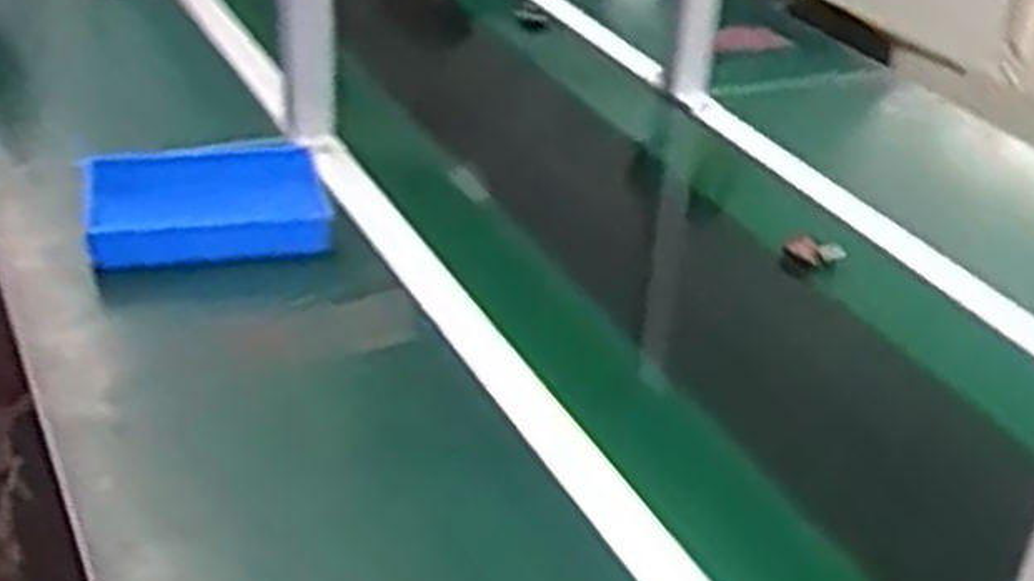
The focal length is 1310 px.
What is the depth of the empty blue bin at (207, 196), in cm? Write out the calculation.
Edges: (83, 213), (327, 194)
Actual size ≈ 21.2 cm
Size in pixels = sqrt((327 - 83)^2 + (213 - 194)^2) = 245 px
Depth = focal length * actual size / size in pixels = 1310 * 21.2 / 245 = 113.4 cm
